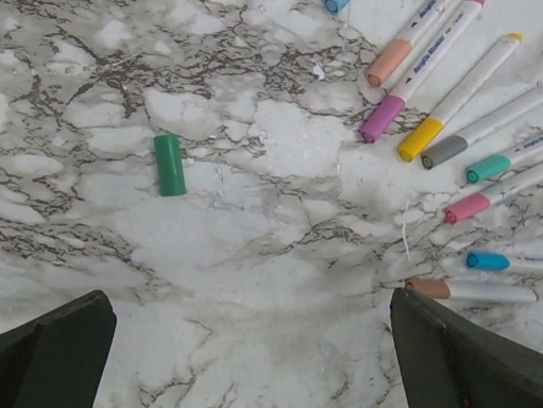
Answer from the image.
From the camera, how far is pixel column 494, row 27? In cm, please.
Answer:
About 33.4 cm.
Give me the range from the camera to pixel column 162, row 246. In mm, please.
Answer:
About 249 mm.
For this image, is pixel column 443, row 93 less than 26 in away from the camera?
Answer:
Yes.
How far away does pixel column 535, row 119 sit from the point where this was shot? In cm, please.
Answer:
About 35.6 cm.
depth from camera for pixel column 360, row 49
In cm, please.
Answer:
About 29.1 cm.
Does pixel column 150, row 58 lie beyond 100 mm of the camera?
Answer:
Yes.
